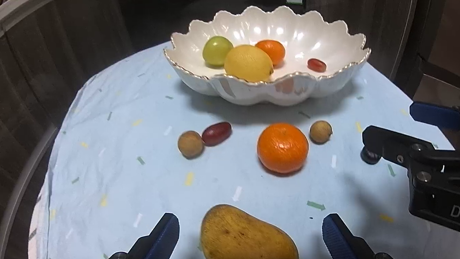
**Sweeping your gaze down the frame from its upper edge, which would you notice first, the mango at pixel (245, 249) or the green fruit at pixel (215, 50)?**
the green fruit

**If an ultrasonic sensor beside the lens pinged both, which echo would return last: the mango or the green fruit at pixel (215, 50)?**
the green fruit

